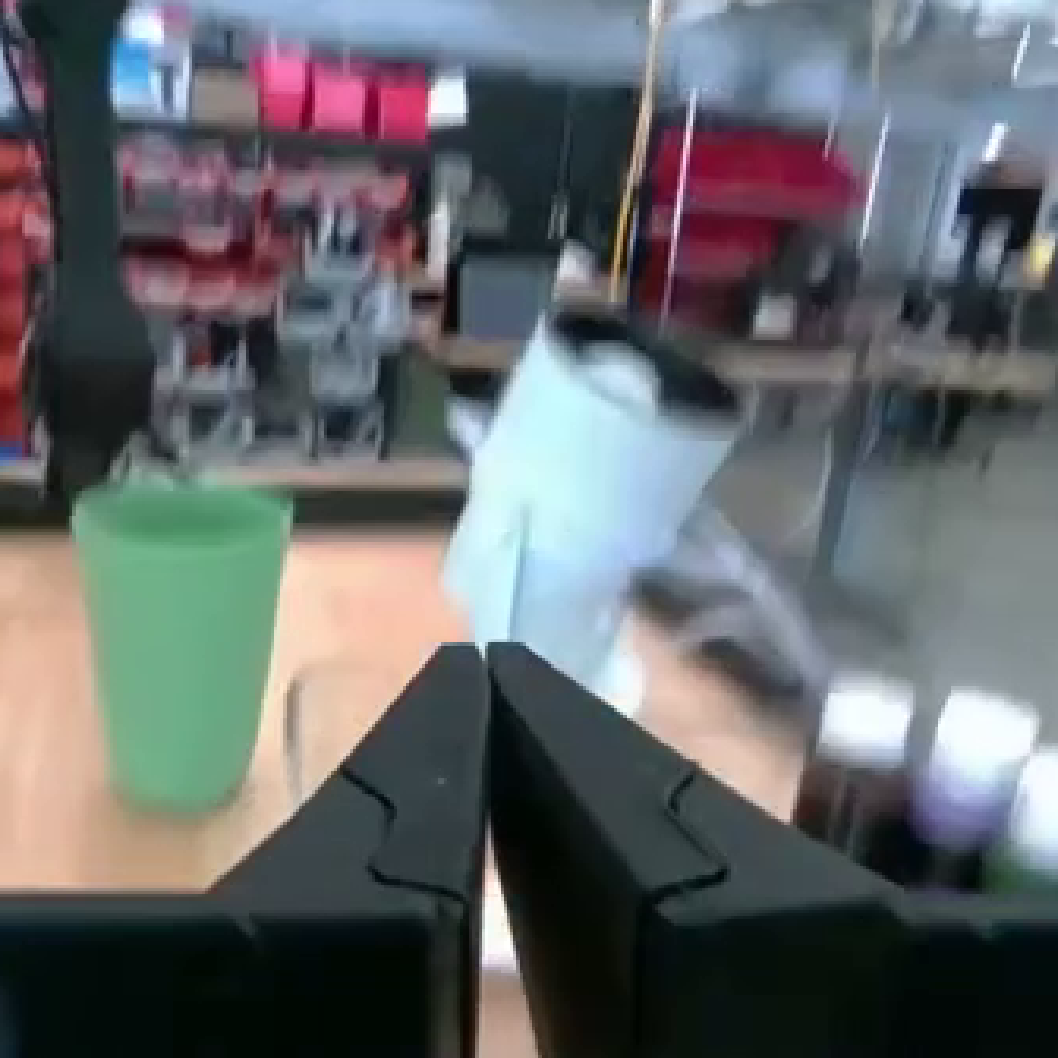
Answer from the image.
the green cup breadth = 6.7 cm
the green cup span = 13.6 cm
